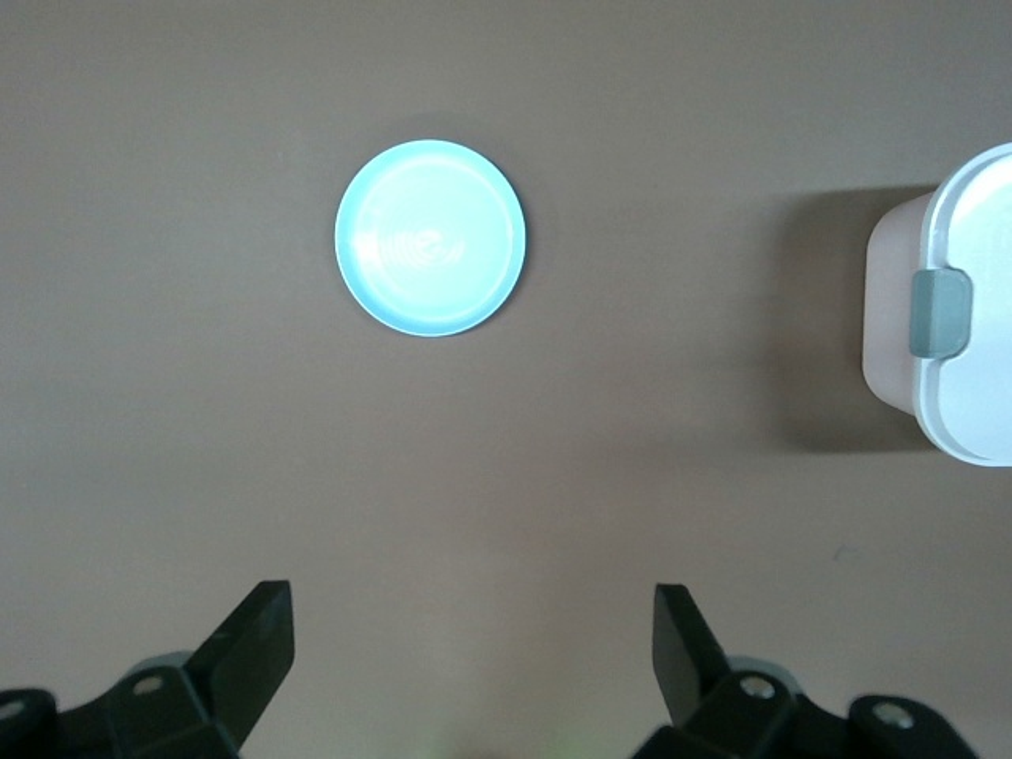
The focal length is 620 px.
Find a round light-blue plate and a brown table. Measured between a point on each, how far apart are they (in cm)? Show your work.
Round light-blue plate: at (429, 236), depth: about 59.9 cm
Brown table: at (190, 475), depth: about 65.5 cm
Offset in the image plane: about 35.9 cm
Depth offset = 65.5 - 59.9 = 5.6 cm
Total distance = sqrt(offset in the image plane^2 + depth offset^2) = sqrt(35.9^2 + 5.6^2) = 36.3 cm
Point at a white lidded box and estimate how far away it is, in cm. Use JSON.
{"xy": [966, 299], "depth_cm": 44.1}
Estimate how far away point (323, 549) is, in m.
0.662
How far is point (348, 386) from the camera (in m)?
0.632
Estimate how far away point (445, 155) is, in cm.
58.0
